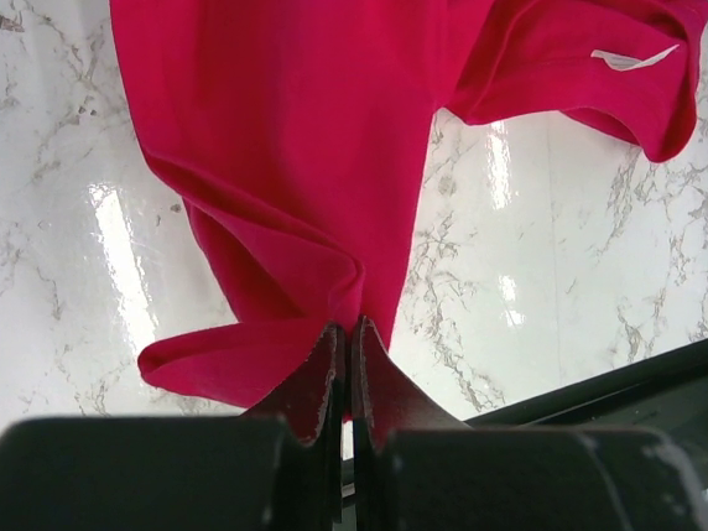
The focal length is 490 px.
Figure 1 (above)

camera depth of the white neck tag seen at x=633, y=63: 28.0cm
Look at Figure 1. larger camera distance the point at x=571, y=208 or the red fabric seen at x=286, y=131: the point at x=571, y=208
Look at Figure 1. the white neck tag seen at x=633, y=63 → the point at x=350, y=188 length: 19.8cm
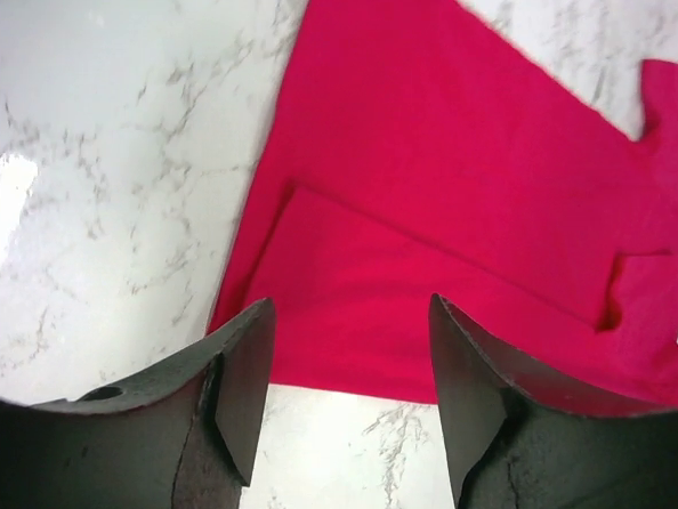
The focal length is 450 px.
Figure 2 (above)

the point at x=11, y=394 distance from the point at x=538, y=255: 42.8cm
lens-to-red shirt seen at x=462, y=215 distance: 38.3cm
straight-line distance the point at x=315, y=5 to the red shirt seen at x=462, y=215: 20.0cm
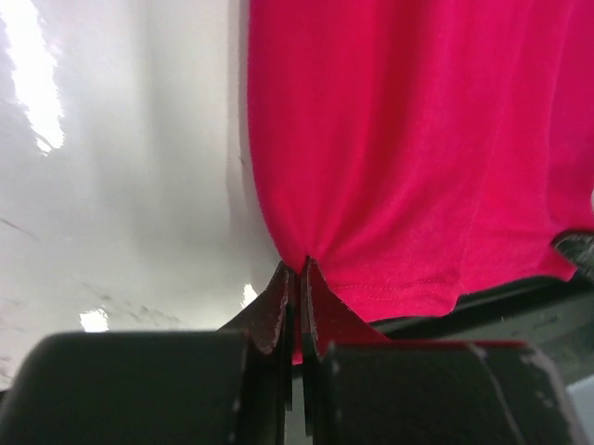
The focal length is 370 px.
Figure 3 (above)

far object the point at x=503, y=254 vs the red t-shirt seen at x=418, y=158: the point at x=503, y=254
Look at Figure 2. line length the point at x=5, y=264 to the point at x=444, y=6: 34.4cm
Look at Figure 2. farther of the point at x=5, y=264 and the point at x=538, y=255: the point at x=538, y=255
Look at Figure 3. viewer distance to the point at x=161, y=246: 12.7cm
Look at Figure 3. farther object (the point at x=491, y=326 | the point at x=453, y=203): the point at x=491, y=326
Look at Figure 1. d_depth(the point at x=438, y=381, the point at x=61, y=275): 8.3cm
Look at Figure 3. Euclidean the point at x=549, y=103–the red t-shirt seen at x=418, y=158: 7.3cm
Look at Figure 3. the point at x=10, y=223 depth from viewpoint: 10.5cm
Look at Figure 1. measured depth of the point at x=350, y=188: 20.9cm
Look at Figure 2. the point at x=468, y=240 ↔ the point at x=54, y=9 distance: 32.4cm
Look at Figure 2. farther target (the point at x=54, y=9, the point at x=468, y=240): the point at x=468, y=240
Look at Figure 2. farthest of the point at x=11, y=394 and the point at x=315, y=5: the point at x=315, y=5
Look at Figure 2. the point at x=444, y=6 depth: 34.5cm
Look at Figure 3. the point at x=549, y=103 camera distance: 16.1cm
